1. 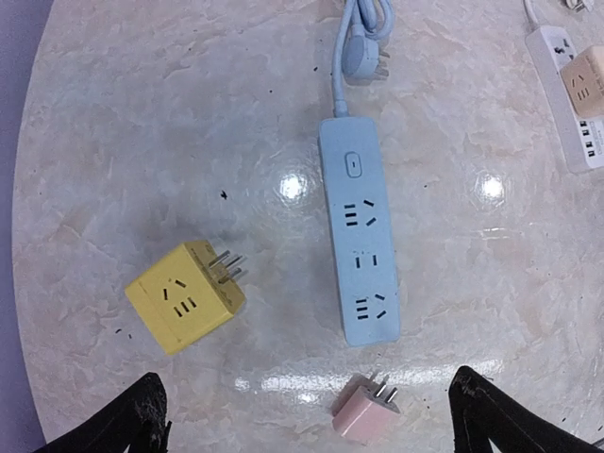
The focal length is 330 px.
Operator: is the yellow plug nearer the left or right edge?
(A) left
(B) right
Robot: A
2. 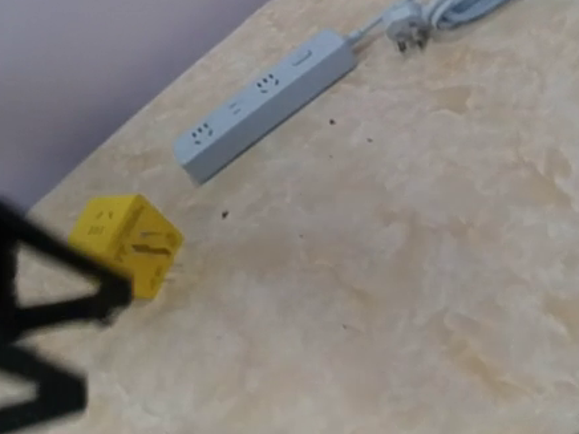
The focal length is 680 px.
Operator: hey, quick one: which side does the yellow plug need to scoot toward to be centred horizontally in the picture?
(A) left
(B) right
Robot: B
